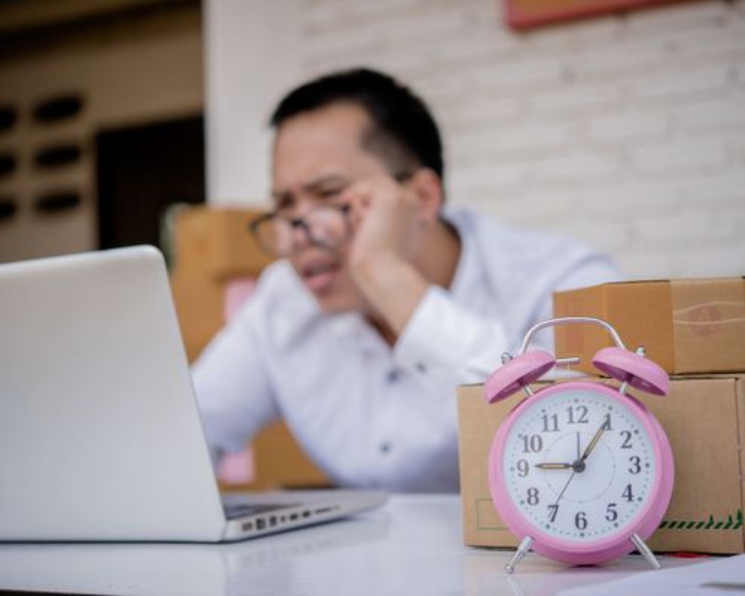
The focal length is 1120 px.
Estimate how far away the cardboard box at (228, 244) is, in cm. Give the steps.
Endpoints: (172, 259), (273, 259)
Real span: about 29.9 cm
Apparent span = 273 - 172 = 101 px
Distance = focal length * real span / apparent span = 1120 * 29.9 / 101 = 331.6 cm
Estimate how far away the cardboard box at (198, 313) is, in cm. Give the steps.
Endpoints: (192, 277), (191, 363)
Real span: about 25.6 cm
Apparent span = sqrt((192 - 191)^2 + (363 - 277)^2) = 86 px
Distance = focal length * real span / apparent span = 1120 * 25.6 / 86 = 333.4 cm
